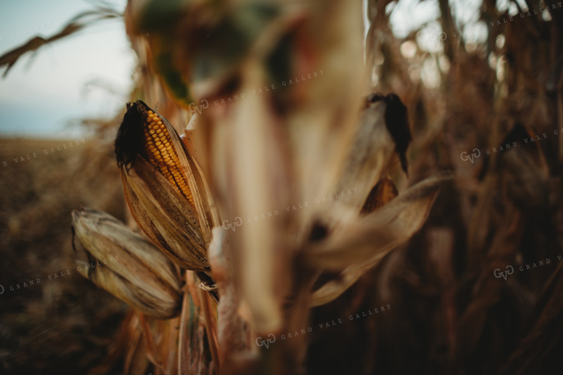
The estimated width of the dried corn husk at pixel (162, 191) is 8.7 cm.
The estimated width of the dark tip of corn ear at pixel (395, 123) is 3.1 cm.
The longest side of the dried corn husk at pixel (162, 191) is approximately 20.2 cm.
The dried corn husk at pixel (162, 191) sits 38.1 cm from the camera.
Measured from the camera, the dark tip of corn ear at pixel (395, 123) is 43.8 cm away.
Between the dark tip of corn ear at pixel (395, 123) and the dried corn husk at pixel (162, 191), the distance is 30.0 cm.
